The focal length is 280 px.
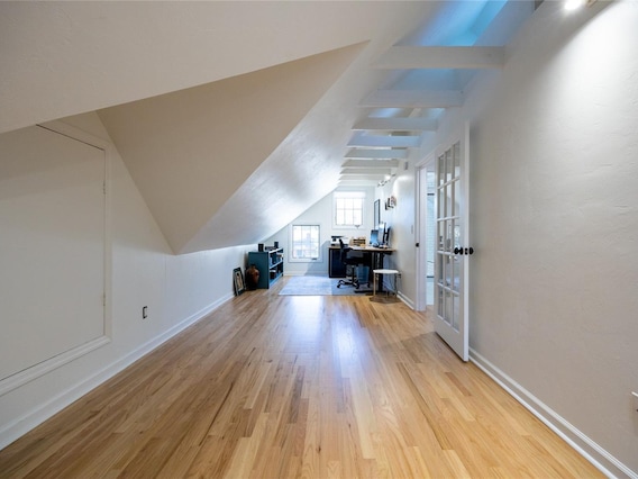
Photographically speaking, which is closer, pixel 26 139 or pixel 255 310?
pixel 26 139

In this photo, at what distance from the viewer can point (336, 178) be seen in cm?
550

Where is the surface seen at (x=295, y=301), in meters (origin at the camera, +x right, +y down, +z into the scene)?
(-0.35, 0.98, 4.38)

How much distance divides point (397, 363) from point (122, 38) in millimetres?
2406

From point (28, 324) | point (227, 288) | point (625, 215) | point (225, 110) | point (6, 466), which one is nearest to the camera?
point (625, 215)

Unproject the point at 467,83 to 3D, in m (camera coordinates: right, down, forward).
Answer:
(1.29, -1.35, 2.33)

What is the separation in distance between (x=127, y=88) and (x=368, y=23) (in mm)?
1217

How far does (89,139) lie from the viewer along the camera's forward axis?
1.86 meters

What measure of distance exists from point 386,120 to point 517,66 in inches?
58.3

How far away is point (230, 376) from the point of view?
6.69 ft

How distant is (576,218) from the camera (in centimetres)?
125

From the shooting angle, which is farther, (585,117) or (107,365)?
(107,365)

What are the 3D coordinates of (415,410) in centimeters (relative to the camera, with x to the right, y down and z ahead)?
(55, 98, 155)

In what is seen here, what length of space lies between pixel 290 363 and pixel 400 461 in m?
1.16

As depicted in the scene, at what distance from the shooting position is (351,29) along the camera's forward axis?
146cm

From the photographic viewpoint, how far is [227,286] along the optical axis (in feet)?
14.9

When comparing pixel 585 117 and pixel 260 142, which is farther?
pixel 260 142

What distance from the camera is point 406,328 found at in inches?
117

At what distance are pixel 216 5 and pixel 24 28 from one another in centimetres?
56

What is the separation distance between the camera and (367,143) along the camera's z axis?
3.62 m

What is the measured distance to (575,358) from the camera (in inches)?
49.2

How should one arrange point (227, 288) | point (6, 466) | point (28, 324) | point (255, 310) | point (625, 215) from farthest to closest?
point (227, 288) > point (255, 310) > point (28, 324) > point (6, 466) > point (625, 215)

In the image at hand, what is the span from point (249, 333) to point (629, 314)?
281cm
